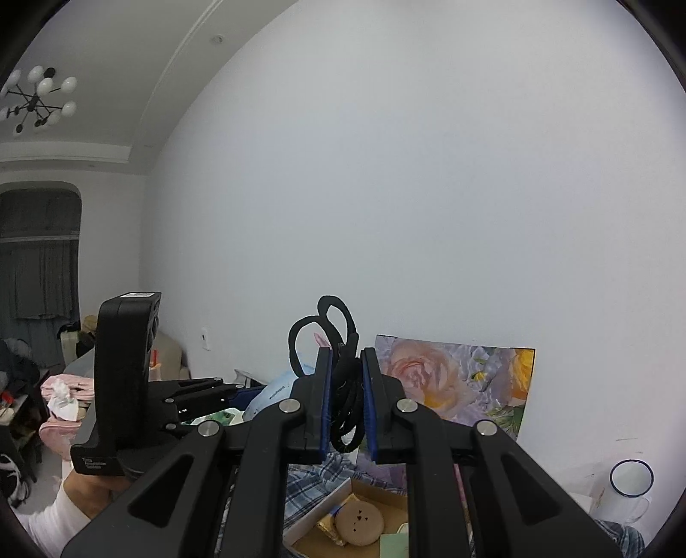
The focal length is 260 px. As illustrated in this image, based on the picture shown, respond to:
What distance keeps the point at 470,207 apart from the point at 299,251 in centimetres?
41.6

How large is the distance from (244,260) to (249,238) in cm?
7.3

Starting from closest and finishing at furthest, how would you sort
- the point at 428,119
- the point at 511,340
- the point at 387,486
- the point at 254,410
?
the point at 254,410 → the point at 511,340 → the point at 387,486 → the point at 428,119

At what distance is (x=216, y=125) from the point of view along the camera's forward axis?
1038 millimetres

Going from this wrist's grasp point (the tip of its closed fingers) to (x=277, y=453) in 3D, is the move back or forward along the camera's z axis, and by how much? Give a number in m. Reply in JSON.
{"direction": "back", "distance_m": 0.076}

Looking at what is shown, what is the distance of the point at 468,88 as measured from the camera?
37.7cm

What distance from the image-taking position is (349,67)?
556 mm

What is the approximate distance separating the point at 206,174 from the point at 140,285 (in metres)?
1.876

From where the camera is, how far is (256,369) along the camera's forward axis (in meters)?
0.783

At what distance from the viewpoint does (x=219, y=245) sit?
3.056 feet

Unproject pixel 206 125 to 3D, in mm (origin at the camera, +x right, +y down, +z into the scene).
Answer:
(-754, -901, 1125)

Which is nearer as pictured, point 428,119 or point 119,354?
point 119,354

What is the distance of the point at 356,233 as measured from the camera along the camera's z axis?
0.550m

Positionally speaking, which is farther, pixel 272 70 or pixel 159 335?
pixel 159 335

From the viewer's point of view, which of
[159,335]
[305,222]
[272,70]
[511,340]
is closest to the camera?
[511,340]

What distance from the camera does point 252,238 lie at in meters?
0.787

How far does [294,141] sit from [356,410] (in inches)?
29.64

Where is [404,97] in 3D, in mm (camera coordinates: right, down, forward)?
(140, -422, 466)

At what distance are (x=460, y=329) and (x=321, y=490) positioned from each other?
39.4cm

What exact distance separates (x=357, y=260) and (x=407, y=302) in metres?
0.142

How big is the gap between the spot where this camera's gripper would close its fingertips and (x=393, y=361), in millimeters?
368

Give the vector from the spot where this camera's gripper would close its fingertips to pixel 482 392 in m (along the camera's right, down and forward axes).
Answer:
(0.221, 0.131, 0.224)

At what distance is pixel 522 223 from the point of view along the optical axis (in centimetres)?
34.7

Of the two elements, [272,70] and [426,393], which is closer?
[426,393]

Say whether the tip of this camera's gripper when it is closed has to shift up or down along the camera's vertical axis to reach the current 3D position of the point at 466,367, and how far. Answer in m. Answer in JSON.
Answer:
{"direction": "down", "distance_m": 0.093}

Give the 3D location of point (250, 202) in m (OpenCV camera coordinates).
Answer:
(-0.301, -0.278, 0.800)

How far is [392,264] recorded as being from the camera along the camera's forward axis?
1.637 ft
